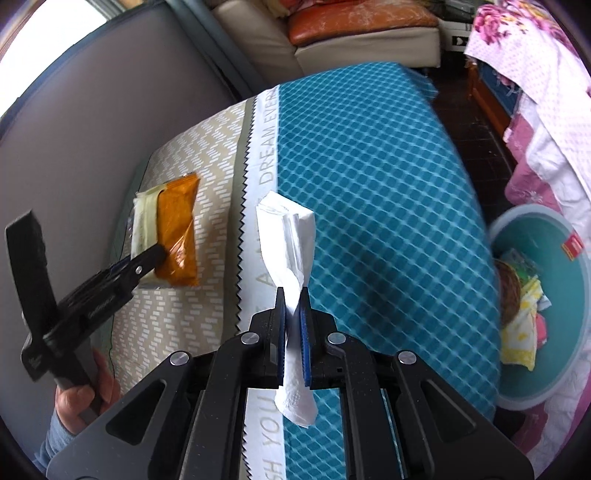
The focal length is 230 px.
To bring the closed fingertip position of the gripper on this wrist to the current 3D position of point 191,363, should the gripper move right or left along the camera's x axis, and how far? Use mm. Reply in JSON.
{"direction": "left", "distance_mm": 33}

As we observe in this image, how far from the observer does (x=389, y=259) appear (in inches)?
6.50

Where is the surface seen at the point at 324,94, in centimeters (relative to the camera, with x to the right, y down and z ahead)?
(4.5, -19.8, 26.6)

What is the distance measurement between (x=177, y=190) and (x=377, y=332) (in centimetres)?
22.5

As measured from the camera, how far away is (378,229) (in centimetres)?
17.7

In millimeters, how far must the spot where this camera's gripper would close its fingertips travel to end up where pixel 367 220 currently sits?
97

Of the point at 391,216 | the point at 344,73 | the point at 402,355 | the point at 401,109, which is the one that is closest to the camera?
the point at 402,355

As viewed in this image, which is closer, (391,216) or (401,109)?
(391,216)

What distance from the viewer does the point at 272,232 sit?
0.142 metres

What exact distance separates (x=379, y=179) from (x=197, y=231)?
21.5 centimetres

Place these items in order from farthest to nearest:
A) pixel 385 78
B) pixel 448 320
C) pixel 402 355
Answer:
pixel 385 78 > pixel 448 320 > pixel 402 355

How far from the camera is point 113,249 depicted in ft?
1.223

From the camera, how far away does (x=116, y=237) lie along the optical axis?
38.6 cm

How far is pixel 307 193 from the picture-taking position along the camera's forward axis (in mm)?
217

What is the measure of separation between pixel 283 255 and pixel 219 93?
106.1 centimetres

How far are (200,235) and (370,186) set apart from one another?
19.8 cm

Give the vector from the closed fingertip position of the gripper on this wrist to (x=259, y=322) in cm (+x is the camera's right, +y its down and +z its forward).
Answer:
(-1.4, -0.2, -4.0)

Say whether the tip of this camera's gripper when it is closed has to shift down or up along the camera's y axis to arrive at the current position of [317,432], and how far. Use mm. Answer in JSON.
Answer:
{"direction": "down", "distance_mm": 121}

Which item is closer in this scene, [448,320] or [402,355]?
[402,355]

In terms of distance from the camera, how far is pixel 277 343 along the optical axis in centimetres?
7.4

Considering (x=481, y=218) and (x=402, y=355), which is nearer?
(x=402, y=355)

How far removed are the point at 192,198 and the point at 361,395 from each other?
22.1 cm

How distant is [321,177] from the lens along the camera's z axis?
0.713ft

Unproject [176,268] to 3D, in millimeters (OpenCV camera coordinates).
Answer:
(-107, 28, 190)

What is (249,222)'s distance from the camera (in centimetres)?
23.5

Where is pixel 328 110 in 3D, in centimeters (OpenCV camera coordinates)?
(4.7, -16.1, 25.1)

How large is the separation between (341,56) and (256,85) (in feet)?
1.287
